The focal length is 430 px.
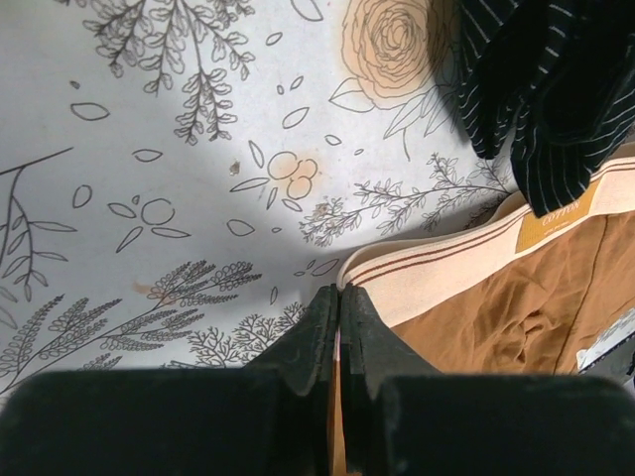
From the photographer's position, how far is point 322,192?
0.139m

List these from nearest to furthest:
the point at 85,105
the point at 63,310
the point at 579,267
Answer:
the point at 85,105, the point at 63,310, the point at 579,267

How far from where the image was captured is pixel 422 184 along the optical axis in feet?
0.519

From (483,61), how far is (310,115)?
0.173 feet

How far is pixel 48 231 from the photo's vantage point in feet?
0.349

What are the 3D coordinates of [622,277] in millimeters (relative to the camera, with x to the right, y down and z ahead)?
(218, 28, 285)

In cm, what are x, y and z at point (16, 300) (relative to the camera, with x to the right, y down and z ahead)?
(-7.5, 1.6, 11.1)

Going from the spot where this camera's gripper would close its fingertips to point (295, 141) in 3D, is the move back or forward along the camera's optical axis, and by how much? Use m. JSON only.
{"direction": "back", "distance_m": 0.024}

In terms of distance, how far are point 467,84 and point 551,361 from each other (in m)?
0.243

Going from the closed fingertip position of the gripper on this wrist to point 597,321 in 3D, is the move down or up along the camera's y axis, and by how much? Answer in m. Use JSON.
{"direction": "down", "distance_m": 0.042}

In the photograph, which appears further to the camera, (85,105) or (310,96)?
(310,96)

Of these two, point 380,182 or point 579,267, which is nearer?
point 380,182

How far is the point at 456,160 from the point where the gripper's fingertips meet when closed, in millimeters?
68

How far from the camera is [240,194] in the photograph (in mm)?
125

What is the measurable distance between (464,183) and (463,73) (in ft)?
0.182

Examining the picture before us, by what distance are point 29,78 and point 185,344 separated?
0.087 meters

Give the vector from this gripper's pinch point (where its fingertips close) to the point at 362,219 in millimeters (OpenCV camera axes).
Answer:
(7, -27, 4)

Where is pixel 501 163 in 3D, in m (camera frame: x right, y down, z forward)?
(0.078, -0.032, 0.174)

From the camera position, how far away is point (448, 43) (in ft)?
0.433

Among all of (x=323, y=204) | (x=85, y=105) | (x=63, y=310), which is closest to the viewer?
(x=85, y=105)

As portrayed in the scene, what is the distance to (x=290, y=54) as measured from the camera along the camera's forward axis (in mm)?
111

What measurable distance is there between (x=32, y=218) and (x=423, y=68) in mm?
114

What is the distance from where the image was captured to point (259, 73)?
110 mm

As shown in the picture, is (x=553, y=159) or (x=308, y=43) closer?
(x=308, y=43)

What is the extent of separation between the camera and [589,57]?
110 mm

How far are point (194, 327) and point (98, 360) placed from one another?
0.093 ft

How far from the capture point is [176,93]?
104mm
